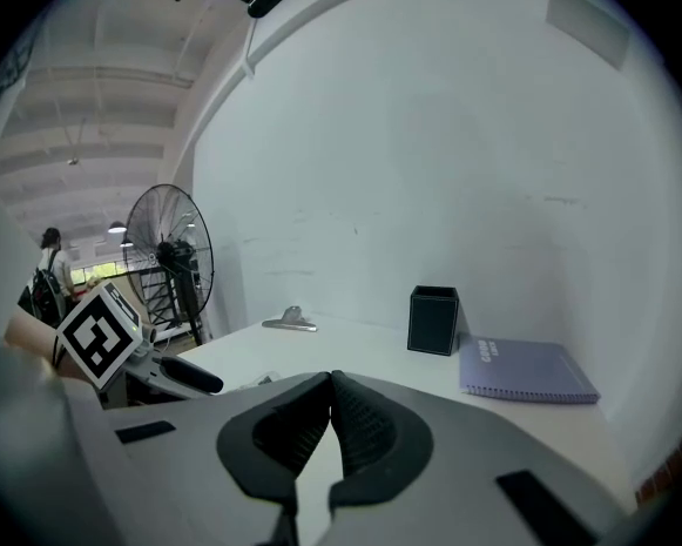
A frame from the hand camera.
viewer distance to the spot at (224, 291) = 1058 millimeters
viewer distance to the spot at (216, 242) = 1027 millimeters
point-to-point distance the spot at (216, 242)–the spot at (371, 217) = 1078 millimeters
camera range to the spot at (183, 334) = 1981 millimeters
